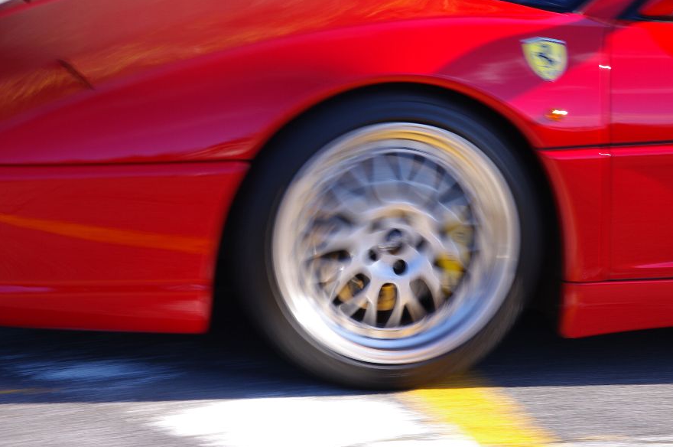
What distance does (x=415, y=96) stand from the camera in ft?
19.3

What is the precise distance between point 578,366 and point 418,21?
3.57 feet

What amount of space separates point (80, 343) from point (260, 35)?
3.47 feet

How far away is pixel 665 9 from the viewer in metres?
6.16

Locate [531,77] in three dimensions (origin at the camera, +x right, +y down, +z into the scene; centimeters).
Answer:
(43, -32, 592)

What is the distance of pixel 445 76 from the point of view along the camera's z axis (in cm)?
584

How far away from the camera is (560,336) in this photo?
257 inches

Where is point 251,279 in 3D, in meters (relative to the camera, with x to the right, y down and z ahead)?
(-0.18, 0.12, 5.91)

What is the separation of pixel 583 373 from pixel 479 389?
1.19ft

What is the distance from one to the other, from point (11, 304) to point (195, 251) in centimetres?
42

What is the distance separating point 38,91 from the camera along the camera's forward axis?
5961 millimetres

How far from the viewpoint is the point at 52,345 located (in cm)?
663

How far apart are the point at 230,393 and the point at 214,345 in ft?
1.65

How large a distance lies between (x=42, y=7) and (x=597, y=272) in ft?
6.11

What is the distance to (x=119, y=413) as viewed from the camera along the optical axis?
19.6 ft

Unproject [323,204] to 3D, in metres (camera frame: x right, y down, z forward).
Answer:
(-0.03, -0.04, 5.91)

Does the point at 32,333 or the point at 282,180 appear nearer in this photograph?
the point at 282,180

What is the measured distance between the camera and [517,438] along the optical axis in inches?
230

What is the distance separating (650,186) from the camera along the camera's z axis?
601cm
